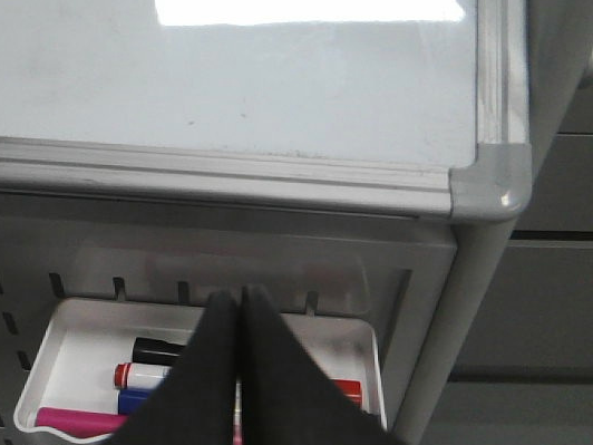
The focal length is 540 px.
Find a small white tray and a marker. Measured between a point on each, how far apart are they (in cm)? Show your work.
Small white tray: at (91, 334), depth ~ 34.7 cm
Marker: at (78, 423), depth ~ 30.4 cm
Gap in the image plane ~ 3.7 cm
Depth gap = 34.7 - 30.4 = 4.3 cm
Total distance = sqrt(gap in the image plane**2 + depth gap**2) = sqrt(3.7**2 + 4.3**2) = 5.7 cm
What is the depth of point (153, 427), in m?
0.07
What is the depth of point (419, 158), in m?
0.23
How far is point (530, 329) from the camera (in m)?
1.01
